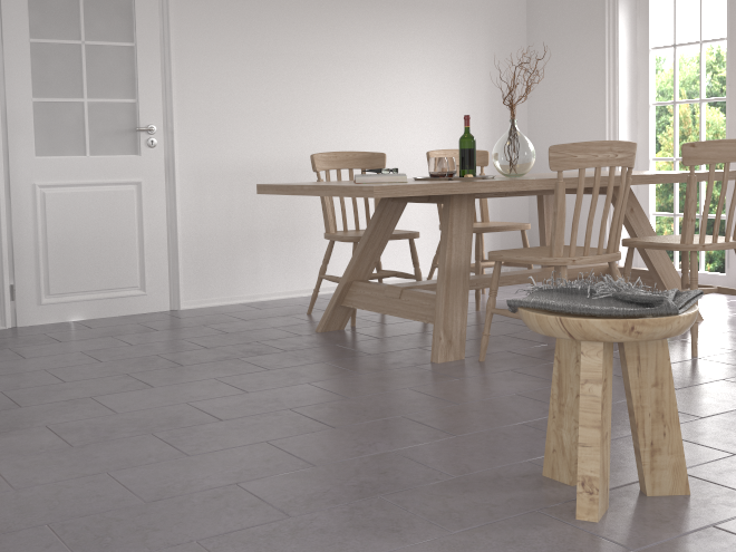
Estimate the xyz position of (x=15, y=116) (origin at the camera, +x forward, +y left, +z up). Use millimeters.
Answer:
(5166, 1878, 848)

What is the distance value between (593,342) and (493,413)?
3.37ft

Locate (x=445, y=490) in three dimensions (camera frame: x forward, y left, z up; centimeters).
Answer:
(258, -20, -55)

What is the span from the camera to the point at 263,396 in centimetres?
362

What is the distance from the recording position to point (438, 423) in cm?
322

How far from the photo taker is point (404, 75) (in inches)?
257

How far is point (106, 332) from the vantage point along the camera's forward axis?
504cm

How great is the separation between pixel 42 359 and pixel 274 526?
94.1 inches

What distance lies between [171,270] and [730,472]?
12.4 ft

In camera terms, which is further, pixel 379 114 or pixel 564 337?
pixel 379 114

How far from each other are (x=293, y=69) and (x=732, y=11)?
2654 mm

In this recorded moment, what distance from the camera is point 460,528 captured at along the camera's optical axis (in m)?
2.32

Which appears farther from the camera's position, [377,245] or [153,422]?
[377,245]

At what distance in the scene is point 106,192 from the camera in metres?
5.48

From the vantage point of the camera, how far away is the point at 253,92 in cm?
593

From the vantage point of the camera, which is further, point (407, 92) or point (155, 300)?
point (407, 92)

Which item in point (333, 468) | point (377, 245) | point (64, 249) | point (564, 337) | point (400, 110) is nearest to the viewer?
point (564, 337)

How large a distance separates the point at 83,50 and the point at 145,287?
1.37 metres

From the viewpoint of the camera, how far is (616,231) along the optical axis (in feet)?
12.9

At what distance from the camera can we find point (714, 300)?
573cm

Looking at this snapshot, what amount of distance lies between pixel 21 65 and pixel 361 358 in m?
2.50

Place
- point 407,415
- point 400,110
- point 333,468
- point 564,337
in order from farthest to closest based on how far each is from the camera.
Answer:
1. point 400,110
2. point 407,415
3. point 333,468
4. point 564,337

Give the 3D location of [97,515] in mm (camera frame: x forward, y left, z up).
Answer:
(2424, 662, -586)
